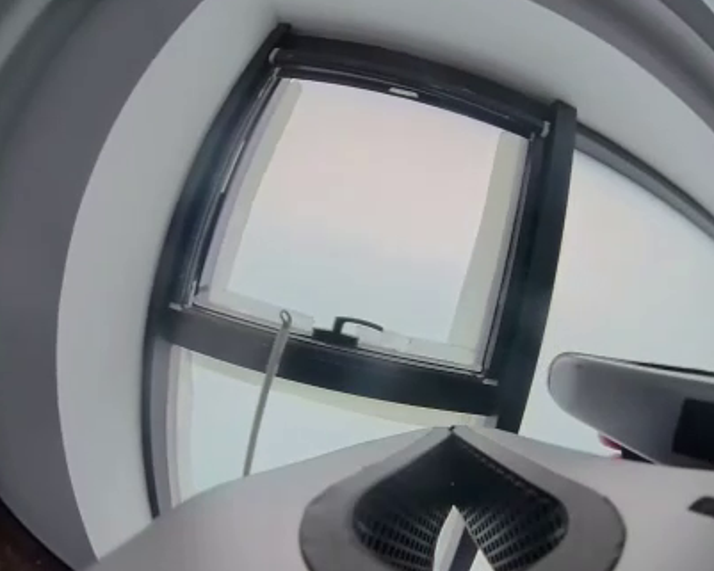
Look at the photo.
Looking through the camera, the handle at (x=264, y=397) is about 0.585 m away.
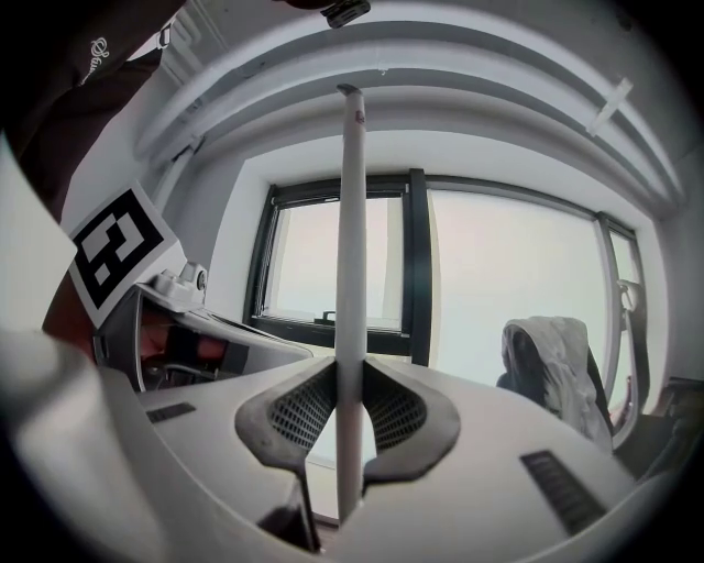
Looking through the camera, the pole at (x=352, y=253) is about 0.100 m away.
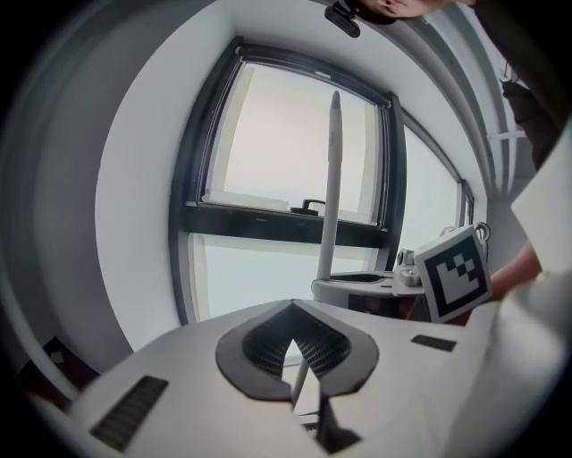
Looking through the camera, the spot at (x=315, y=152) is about 0.524 m away.
